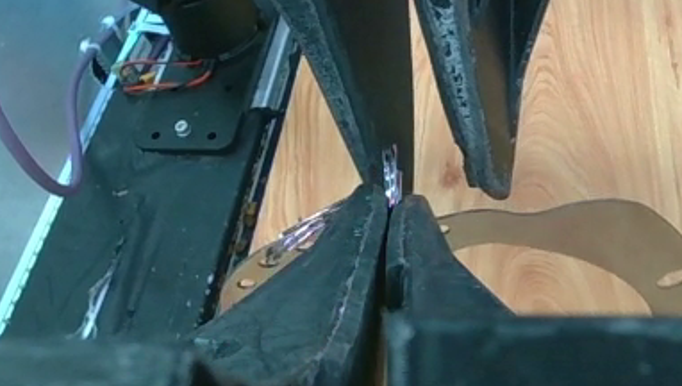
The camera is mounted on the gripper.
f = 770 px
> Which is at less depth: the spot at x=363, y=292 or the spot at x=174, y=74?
The spot at x=363, y=292, it seems.
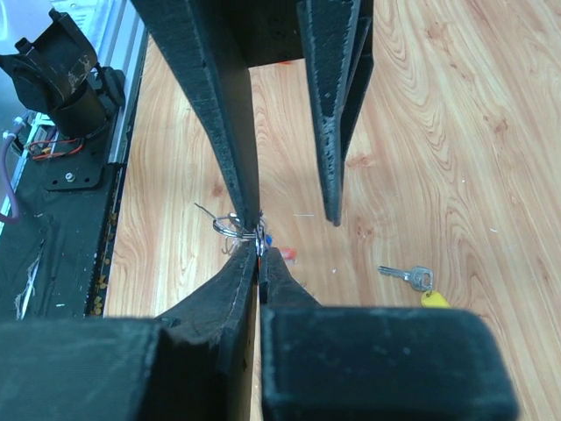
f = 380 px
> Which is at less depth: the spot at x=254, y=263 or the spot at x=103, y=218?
The spot at x=254, y=263, it seems.
